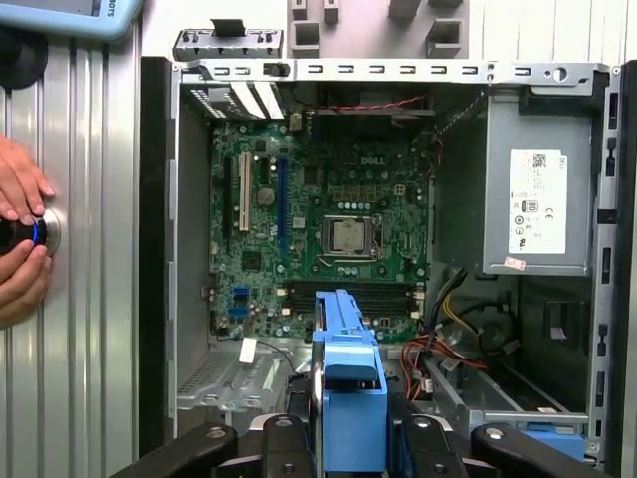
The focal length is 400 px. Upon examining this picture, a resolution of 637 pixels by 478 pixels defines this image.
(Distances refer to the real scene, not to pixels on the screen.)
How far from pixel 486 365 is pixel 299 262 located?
222 mm

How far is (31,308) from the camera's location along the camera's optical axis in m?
0.457

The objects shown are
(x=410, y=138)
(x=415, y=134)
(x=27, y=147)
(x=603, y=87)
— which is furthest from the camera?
(x=27, y=147)

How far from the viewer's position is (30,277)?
43.6 centimetres

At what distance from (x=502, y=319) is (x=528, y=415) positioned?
166 millimetres

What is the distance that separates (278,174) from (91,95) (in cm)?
24.9

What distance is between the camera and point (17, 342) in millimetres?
475

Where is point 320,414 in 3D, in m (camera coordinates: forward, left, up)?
(0.131, -0.001, -0.057)

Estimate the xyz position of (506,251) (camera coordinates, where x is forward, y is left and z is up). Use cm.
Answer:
(29.6, -14.2, -0.6)

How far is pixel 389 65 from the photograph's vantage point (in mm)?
280

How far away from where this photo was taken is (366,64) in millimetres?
281

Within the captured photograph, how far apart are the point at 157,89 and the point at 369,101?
0.157 metres

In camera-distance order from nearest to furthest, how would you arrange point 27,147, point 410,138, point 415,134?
point 415,134 → point 410,138 → point 27,147

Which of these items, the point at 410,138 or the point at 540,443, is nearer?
the point at 540,443

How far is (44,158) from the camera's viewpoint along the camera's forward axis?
467mm

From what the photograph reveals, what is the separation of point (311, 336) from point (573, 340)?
25.3cm

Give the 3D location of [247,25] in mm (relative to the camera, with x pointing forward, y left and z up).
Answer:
(456, 83, 255)

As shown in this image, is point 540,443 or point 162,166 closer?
point 540,443

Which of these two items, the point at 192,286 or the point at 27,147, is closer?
the point at 192,286

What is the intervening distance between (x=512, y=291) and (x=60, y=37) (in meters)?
0.604

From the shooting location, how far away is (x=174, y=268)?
0.968ft

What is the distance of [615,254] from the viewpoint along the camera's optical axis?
0.282 m

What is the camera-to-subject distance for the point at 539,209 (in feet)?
0.963
